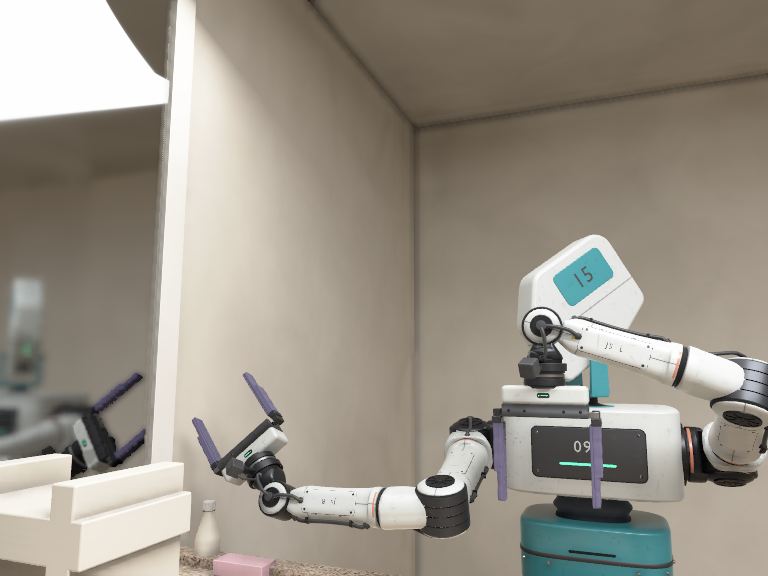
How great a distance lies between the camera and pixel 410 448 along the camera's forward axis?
2.64 metres

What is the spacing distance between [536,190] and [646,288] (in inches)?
24.97

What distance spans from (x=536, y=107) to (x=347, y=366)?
1.51 metres

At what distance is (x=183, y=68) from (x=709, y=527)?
2381 millimetres

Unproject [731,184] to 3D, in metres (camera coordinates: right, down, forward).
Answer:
(1.400, -0.417, 2.365)

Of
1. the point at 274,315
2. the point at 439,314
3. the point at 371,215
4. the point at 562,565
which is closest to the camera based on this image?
the point at 562,565

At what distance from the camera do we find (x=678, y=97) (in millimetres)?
2482

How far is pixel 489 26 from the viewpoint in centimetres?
205.5

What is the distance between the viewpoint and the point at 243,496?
146.0cm

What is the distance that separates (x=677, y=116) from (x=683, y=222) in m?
0.46

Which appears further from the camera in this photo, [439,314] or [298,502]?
[439,314]

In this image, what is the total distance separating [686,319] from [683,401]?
1.070ft

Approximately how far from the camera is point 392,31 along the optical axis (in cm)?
208.7

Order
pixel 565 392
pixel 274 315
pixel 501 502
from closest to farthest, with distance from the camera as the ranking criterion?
pixel 565 392, pixel 274 315, pixel 501 502

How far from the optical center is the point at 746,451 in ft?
3.17

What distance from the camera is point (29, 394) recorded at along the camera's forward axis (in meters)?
0.93

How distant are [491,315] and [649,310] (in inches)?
25.64

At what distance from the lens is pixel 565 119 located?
104.11 inches

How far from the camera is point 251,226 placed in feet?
5.08

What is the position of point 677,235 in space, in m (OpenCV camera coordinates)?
(1.206, -0.216, 2.413)

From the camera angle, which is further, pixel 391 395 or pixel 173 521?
pixel 391 395

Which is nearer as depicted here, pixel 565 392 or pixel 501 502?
pixel 565 392

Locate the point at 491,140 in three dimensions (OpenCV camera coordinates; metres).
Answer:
(0.505, -0.693, 2.758)
